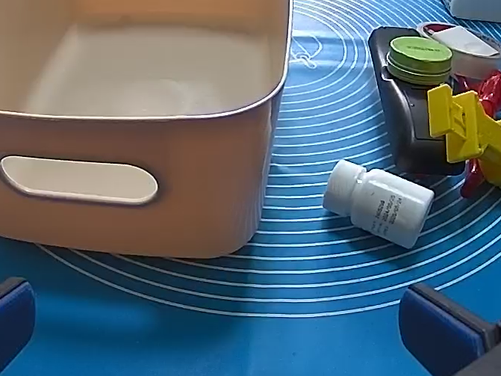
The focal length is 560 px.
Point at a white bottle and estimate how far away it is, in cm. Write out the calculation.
Position in the image: (387, 205)
Edges: (365, 229), (387, 173)
Size in the image = √((387 − 365)² + (229 − 173)²) = 60 px
True size ≈ 3.6 cm
Depth = focal length × true size / size in the image = 560 × 3.6 / 60 = 33.6 cm
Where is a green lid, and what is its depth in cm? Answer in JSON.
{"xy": [420, 60], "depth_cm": 37.6}
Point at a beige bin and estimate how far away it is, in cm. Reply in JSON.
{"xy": [84, 57], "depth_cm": 47.8}
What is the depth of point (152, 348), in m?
0.279
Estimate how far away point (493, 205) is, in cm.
35.1
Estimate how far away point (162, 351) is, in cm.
27.7
